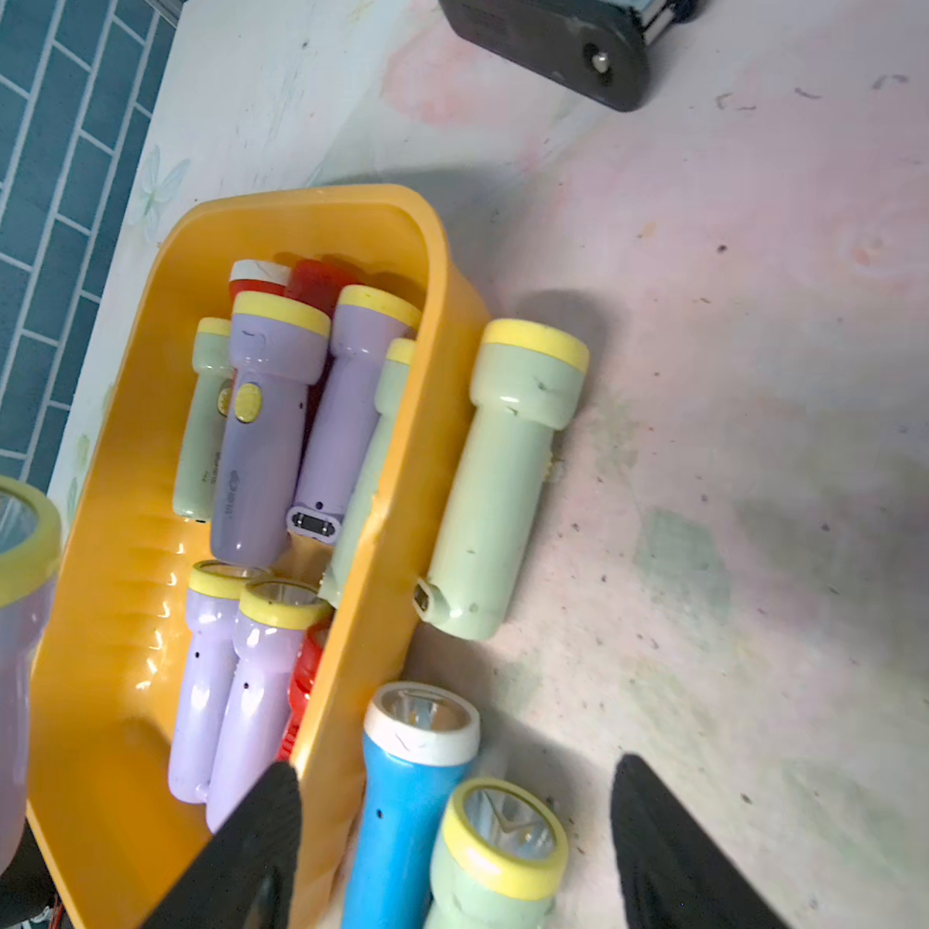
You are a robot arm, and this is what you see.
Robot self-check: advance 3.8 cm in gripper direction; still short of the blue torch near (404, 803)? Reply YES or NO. YES
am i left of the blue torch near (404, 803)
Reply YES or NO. NO
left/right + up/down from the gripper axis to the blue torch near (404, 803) 1.5 cm left, 10.4 cm down
